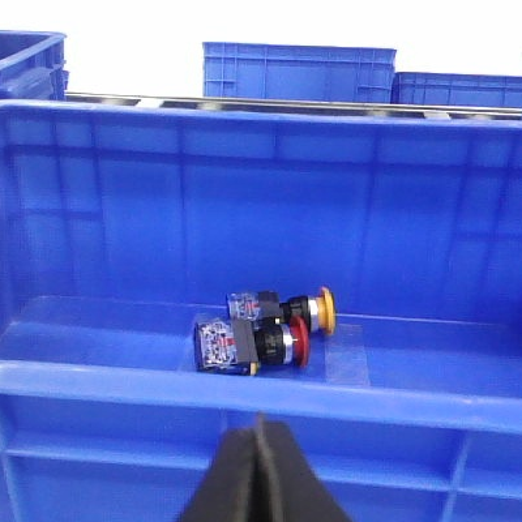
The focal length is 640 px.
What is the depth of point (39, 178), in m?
0.485
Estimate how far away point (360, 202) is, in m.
0.472
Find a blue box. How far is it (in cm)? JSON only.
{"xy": [240, 71], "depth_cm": 142.6}
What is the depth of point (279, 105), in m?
1.114
